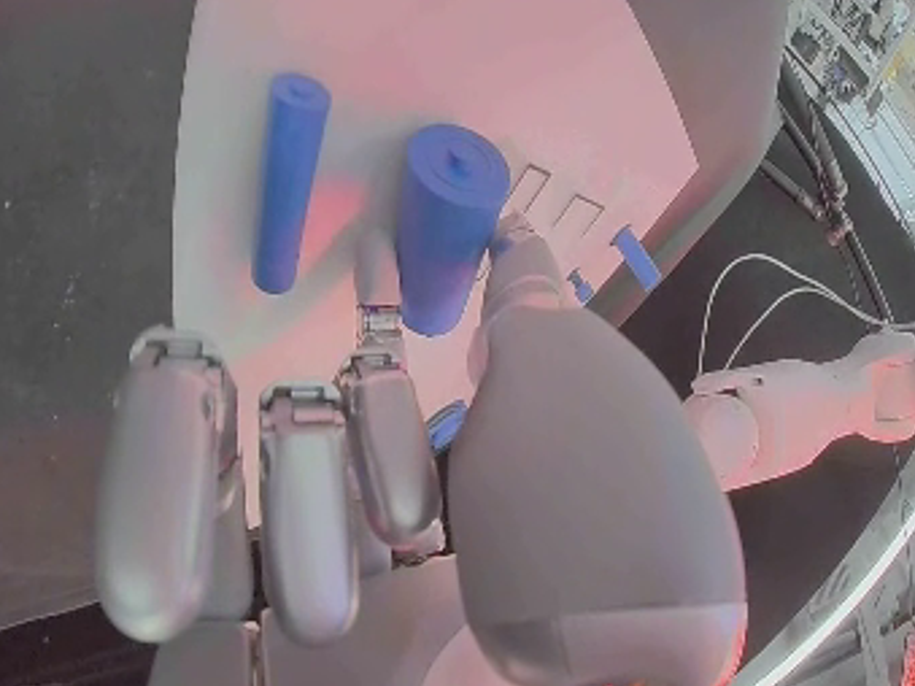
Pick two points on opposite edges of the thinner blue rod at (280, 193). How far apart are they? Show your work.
True span ≈ 4.9 cm
Edges: (262, 289), (303, 77)
Apparent span = √((303 − 262)² + (289 − 77)²) = 216 px
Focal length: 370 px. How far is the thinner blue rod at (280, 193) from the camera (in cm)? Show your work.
Depth = focal length × true span ÷ apparent span = 370 × 4.9 ÷ 216 = 8.4 cm
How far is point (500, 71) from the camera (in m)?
0.106
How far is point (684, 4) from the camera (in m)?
0.124
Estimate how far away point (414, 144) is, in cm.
10.0
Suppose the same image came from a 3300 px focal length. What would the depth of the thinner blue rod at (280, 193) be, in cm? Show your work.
Depth = focal length × true span ÷ apparent span = 3300 × 4.9 ÷ 216 = 74.9 cm
